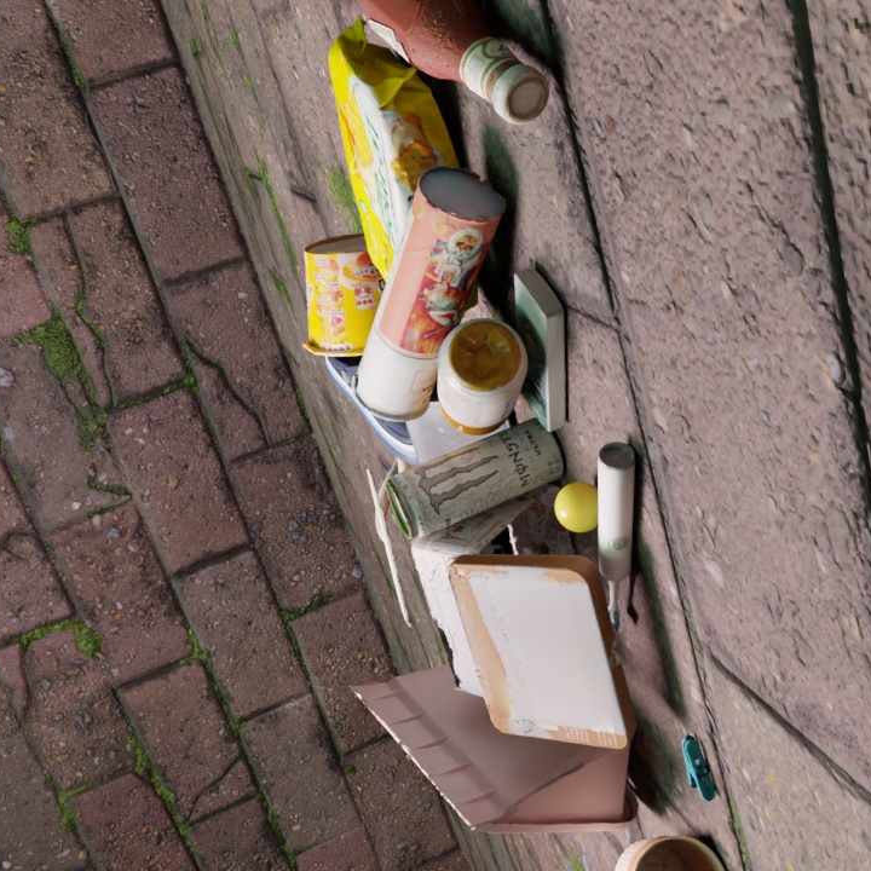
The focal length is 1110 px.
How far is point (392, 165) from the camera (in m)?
0.927
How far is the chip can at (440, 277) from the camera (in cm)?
89.9
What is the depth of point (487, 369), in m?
0.878
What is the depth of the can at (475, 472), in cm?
95.1
